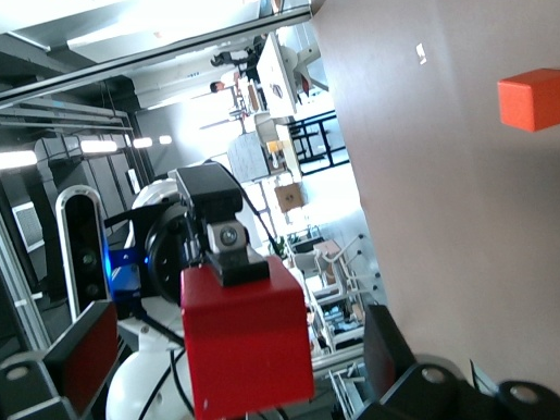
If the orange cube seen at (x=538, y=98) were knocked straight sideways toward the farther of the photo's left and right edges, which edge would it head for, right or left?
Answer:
left
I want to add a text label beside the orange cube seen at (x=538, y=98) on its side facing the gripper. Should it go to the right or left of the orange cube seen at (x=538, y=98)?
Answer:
left
